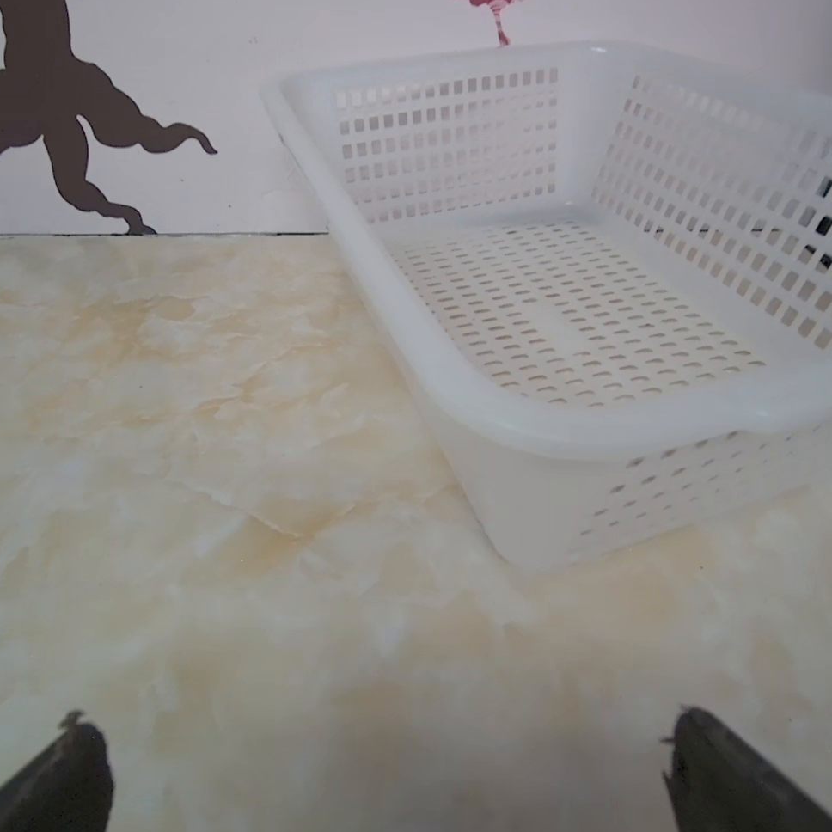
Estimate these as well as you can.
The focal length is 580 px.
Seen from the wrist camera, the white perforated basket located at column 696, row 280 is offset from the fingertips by 18.4 cm to the right.
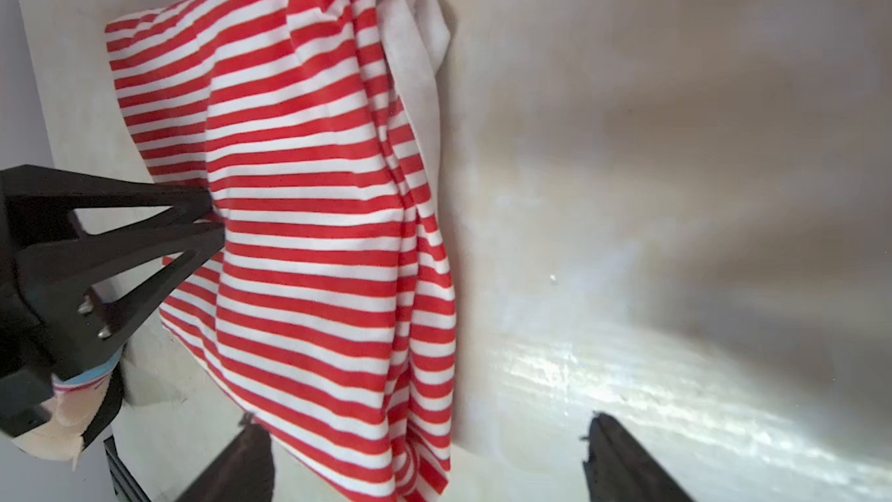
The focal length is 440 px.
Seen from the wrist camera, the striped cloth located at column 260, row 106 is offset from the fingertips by 6.9 cm to the left.
